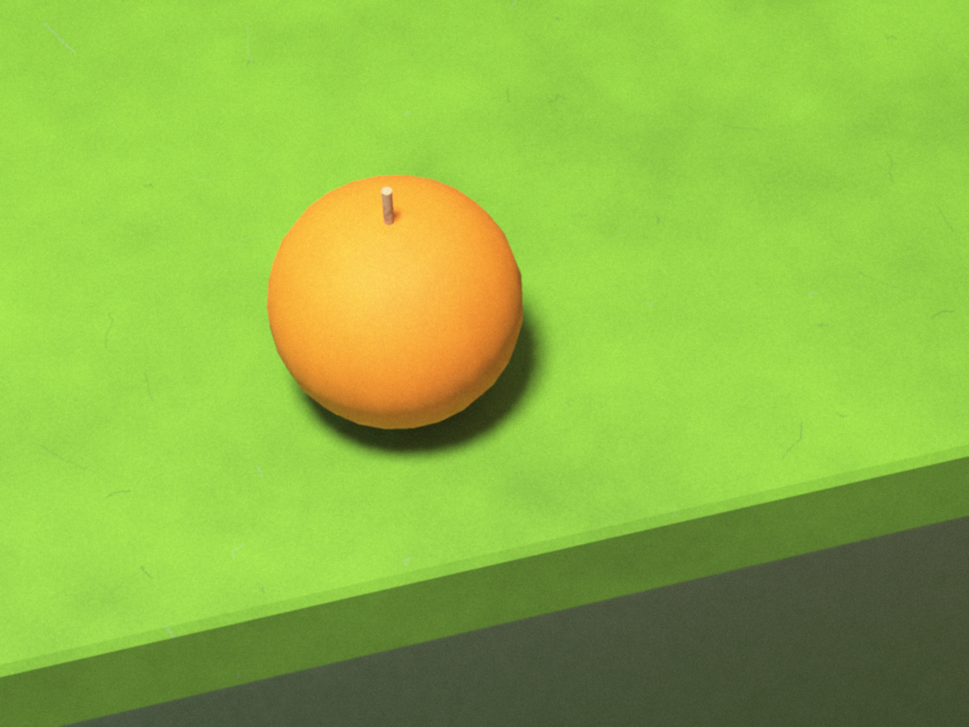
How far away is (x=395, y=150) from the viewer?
24.58 inches

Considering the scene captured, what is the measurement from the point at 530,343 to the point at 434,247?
0.201 ft

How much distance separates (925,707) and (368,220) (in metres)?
0.78

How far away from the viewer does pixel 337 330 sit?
0.53 meters

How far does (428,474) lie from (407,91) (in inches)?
5.19

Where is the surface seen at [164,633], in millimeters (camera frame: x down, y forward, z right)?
(62, 529, -73)

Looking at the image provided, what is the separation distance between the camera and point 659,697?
1.24m

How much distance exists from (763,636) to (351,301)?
0.78 metres

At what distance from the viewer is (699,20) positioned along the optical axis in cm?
65.4

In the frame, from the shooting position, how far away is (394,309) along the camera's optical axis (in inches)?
20.59

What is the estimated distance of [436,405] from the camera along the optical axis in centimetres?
53.8

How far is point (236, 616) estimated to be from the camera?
1.745 feet

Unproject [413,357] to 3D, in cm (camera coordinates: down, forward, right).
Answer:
(-0.1, 52.6, -1.6)

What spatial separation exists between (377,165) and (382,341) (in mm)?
108

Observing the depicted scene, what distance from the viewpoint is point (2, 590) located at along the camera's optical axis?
53.7cm

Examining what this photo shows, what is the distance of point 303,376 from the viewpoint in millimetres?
540

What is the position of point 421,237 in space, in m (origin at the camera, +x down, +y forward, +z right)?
(-0.029, 0.529, -0.014)
